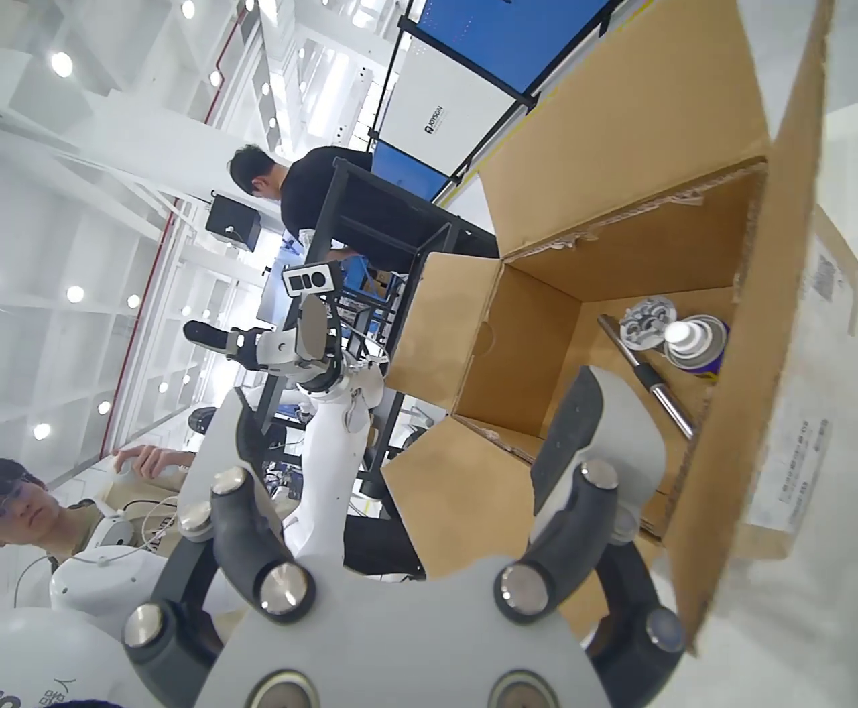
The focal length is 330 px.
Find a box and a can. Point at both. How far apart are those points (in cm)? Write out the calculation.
Box: at (647, 178), depth ~ 23.5 cm
Can: at (695, 342), depth ~ 22.4 cm
Gap in the image plane ~ 12.9 cm
Depth gap = 23.5 - 22.4 = 1.1 cm
Total distance = sqrt(gap in the image plane**2 + depth gap**2) = sqrt(12.9**2 + 1.1**2) = 12.9 cm
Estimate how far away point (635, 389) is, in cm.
36.8
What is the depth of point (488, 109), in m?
2.419
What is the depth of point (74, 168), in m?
3.110
